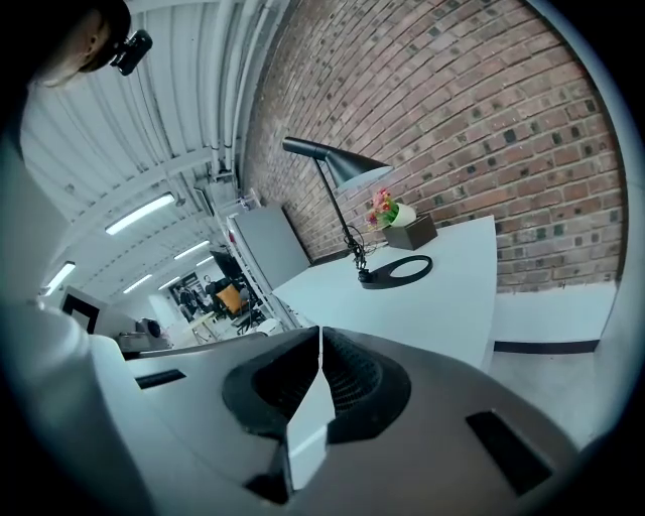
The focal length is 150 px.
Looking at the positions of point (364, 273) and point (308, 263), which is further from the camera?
point (308, 263)

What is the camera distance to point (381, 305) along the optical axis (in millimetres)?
319

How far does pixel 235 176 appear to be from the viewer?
6.960ft

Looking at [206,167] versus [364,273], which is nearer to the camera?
[364,273]

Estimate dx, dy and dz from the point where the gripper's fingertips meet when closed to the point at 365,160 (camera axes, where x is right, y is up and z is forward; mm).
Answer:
(103, 272, 206)

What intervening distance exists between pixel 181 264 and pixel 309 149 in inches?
213.17

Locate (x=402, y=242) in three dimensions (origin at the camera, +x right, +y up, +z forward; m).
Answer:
(0.301, 0.050, 0.541)

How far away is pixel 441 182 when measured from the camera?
1.561ft

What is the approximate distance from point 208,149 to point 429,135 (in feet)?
8.190

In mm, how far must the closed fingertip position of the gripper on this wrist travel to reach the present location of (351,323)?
244

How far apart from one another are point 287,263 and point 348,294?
1.090m

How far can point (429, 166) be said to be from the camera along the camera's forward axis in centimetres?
48.1

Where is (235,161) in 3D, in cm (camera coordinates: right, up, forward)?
(-142.1, 151.2, 202.5)

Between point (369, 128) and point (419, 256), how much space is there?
61.8cm

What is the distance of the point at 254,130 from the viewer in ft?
4.211

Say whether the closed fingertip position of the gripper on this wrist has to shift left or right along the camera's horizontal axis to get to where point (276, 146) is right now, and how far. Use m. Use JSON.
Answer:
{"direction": "left", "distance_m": 0.407}

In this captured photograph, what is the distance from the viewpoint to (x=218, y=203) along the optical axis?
260.3 centimetres

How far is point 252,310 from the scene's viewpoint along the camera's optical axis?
2.301m

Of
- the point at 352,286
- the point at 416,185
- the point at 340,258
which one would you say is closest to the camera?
the point at 352,286

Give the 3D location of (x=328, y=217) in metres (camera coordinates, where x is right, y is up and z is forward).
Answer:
(0.033, 0.288, 1.123)

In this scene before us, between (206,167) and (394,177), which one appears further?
(206,167)

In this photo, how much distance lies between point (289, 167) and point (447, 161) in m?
1.128

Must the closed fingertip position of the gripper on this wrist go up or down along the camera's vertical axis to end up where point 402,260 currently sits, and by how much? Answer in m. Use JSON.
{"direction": "up", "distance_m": 0.037}

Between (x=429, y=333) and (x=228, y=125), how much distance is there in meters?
2.090

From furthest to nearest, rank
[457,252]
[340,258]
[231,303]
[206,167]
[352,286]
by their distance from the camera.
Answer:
1. [231,303]
2. [206,167]
3. [340,258]
4. [352,286]
5. [457,252]

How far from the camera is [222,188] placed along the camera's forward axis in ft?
7.402

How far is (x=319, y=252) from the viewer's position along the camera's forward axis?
4.802 feet
